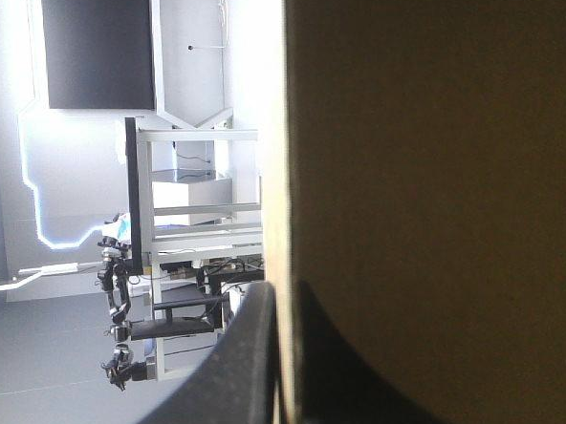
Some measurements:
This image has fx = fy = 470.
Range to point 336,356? 0.3 ft.
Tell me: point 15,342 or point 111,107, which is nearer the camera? Point 15,342.
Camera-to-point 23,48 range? 15.4 ft.
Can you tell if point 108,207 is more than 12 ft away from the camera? Yep.
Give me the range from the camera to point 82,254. 15.7 ft.
